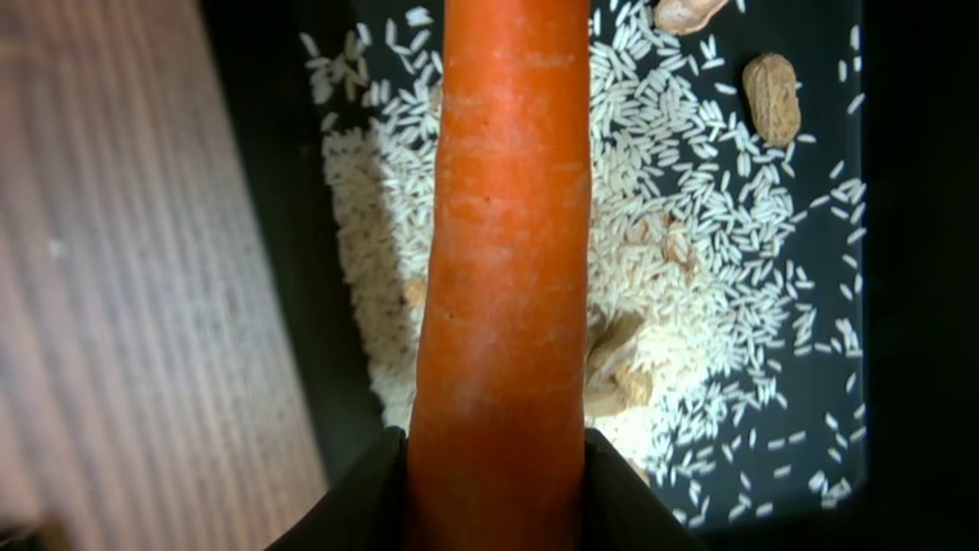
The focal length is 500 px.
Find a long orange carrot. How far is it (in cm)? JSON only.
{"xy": [497, 423], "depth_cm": 7.5}
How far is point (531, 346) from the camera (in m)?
0.076
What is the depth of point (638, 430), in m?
0.172
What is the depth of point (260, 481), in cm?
17.0
